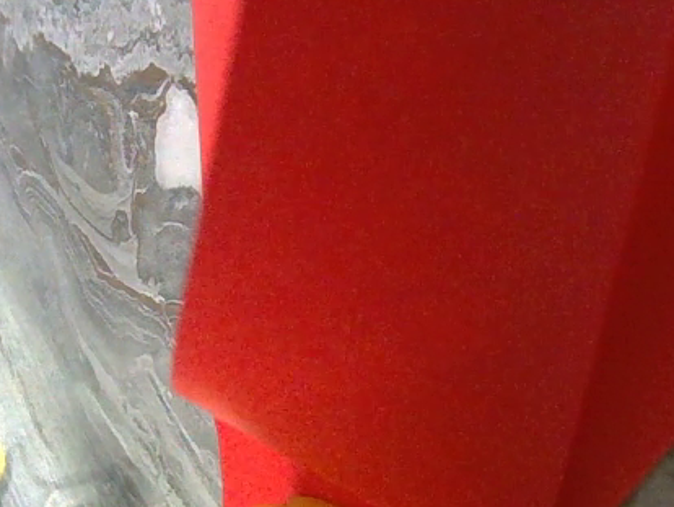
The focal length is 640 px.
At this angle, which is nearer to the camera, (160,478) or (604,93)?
(604,93)

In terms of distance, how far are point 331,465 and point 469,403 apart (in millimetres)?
26

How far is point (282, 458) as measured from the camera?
9.1 centimetres

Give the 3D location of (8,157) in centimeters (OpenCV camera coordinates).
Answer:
(-9.5, -2.8, 17.9)

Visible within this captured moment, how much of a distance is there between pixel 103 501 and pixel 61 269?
72 mm

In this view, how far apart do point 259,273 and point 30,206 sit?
11.8cm

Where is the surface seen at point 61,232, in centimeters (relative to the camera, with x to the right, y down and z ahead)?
(-7.0, -0.5, 15.7)

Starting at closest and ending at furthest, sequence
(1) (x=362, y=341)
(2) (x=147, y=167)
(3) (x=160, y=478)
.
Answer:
(1) (x=362, y=341)
(2) (x=147, y=167)
(3) (x=160, y=478)

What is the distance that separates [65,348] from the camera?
0.573 ft

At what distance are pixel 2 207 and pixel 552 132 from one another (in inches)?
7.43

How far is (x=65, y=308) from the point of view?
0.547ft

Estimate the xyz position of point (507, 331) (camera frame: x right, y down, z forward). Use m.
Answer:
(0.015, 0.007, 0.059)

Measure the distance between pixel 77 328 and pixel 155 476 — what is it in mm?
47

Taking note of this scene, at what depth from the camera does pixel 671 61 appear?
47mm

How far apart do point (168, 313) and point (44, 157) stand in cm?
6.5

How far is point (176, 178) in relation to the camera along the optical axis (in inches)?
4.13

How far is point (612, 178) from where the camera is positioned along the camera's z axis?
0.05m

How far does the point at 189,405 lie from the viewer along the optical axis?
0.12m

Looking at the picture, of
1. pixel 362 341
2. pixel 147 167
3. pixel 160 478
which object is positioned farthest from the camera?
pixel 160 478

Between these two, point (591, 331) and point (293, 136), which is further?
point (293, 136)

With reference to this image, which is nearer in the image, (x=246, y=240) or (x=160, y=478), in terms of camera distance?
(x=246, y=240)

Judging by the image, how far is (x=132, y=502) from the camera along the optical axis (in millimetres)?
159

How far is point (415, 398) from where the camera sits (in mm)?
69
